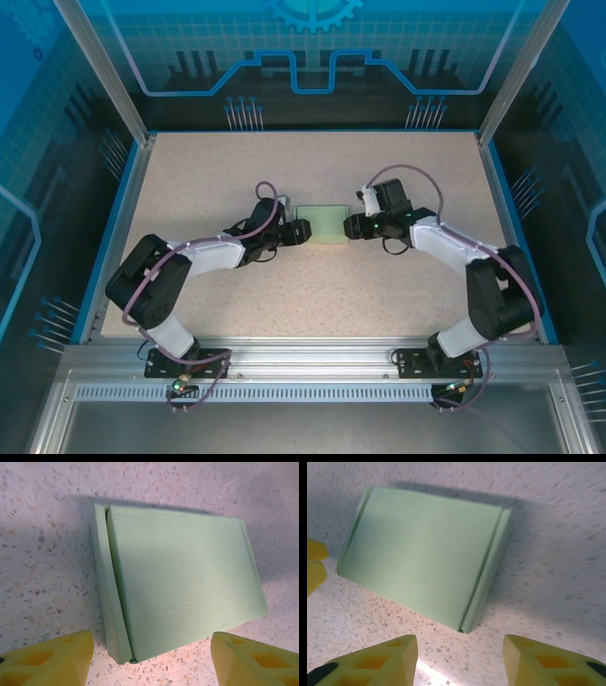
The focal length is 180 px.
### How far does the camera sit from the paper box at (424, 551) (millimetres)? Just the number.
157

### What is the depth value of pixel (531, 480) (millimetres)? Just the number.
176

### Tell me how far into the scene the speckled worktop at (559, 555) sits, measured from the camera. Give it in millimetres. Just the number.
159

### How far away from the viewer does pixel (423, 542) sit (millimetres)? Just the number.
158

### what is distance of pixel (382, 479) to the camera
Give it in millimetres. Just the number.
243

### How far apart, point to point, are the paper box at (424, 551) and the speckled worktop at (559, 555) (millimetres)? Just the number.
117

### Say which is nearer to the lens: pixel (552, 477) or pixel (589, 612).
pixel (589, 612)

